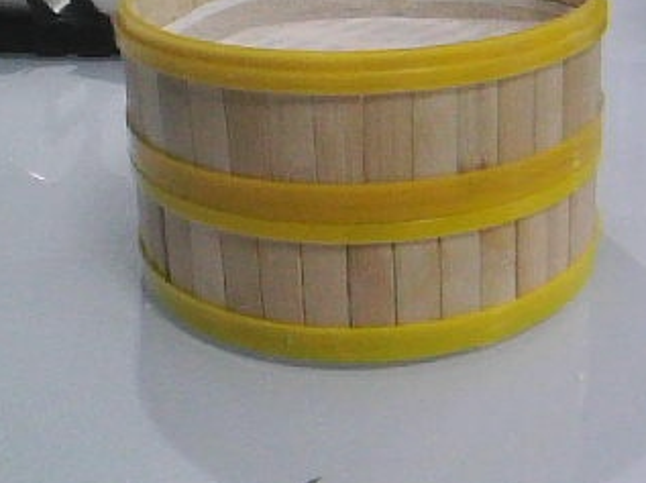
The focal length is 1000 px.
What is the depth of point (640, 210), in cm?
53.2
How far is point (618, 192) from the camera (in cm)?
55.4
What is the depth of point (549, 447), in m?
0.361
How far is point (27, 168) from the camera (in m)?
0.590
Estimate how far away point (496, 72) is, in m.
0.373
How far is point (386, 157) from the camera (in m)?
0.371
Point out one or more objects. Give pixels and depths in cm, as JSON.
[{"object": "white paper liner", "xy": [298, 15], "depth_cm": 54.1}]
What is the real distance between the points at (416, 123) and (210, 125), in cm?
7.8
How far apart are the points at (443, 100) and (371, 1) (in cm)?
20.7
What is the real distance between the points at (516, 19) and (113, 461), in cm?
29.6
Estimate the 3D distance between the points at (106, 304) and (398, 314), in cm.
14.7
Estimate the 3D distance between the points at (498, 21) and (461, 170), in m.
0.172
